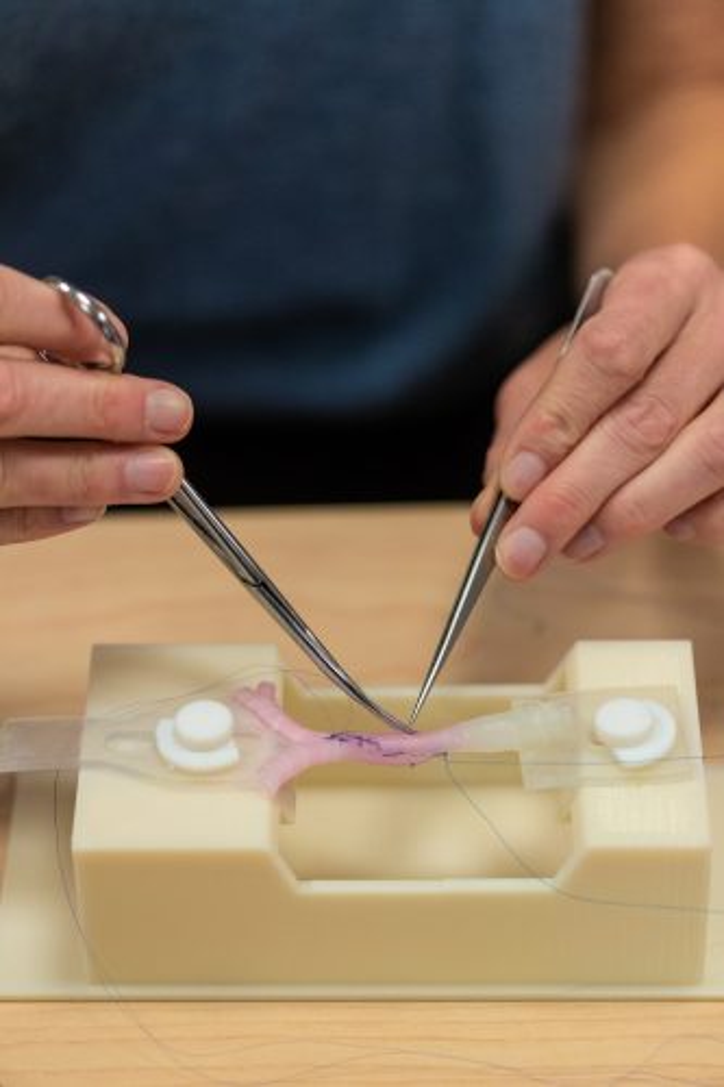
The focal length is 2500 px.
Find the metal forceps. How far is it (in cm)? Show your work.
Position in the image: (220, 529)
Edges: (46, 281), (398, 729)
Apparent size = √((398 − 46)² + (729 − 281)²) = 570 px
Physical size ≈ 12.8 cm
Depth = focal length × physical size / apparent size = 2500 × 12.8 / 570 = 56.1 cm
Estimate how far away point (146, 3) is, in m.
0.645
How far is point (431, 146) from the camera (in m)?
0.682
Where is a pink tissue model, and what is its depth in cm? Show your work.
Position in the image: (342, 744)
Edges: (253, 727), (507, 748)
Apparent size = √((507 − 253)² + (748 − 727)²) = 255 px
Physical size ≈ 5.7 cm
Depth = focal length × physical size / apparent size = 2500 × 5.7 / 255 = 55.9 cm
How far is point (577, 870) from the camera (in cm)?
54.0
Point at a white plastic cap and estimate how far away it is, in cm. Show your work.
Position in the image: (635, 729)
Edges: (594, 720), (675, 742)
Apparent size = √((675 − 594)² + (742 − 720)²) = 84 px
Physical size ≈ 1.8 cm
Depth = focal length × physical size / apparent size = 2500 × 1.8 / 84 = 53.6 cm
